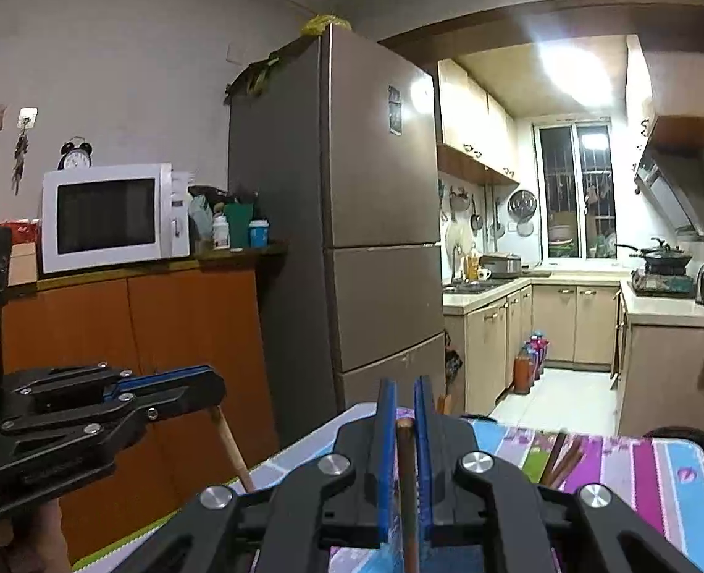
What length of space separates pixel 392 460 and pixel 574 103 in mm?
3553

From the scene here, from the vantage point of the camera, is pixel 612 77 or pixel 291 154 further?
pixel 612 77

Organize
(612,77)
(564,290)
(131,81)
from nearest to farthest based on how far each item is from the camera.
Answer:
(131,81)
(612,77)
(564,290)

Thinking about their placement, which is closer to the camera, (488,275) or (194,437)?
(194,437)

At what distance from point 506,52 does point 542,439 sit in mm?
2316

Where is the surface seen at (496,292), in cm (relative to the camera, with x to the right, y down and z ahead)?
(89.4, 3.2, 223.2)

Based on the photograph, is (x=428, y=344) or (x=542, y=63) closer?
(x=428, y=344)

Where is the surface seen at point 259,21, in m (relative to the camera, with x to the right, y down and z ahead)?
(-0.479, -1.222, 1.417)

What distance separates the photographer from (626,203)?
2690mm

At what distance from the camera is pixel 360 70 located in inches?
41.00

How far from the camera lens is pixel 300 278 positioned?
1.13 m

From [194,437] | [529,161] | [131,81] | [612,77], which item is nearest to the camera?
[194,437]

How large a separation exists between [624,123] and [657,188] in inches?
44.99

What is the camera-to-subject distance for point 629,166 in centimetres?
260.9

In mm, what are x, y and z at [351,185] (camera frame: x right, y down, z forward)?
(-7, -283, 1046)

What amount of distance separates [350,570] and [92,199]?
2.969 feet

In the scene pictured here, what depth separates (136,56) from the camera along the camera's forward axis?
1.02 meters

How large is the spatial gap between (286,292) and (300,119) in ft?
1.76

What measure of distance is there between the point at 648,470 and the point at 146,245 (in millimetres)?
1137

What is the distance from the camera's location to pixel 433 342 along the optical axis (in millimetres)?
1377

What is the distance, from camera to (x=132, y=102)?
1.06 meters

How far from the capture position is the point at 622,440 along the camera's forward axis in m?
0.53

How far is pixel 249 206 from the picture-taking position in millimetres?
1089
